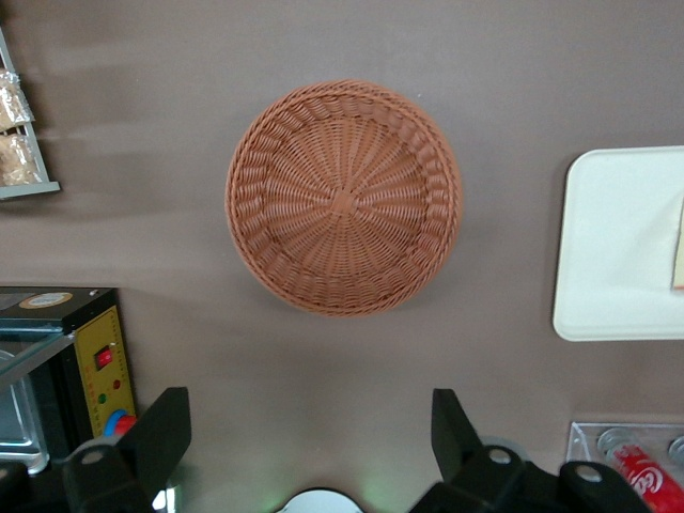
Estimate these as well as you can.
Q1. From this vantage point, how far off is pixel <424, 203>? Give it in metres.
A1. 0.545

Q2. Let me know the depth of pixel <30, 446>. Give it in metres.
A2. 0.572

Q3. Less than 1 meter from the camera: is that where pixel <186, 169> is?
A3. yes

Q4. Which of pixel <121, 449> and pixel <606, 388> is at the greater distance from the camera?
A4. pixel <606, 388>

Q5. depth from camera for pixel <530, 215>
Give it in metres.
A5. 0.556

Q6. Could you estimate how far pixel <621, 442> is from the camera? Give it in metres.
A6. 0.616

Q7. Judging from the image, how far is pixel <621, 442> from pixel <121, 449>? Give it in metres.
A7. 0.725

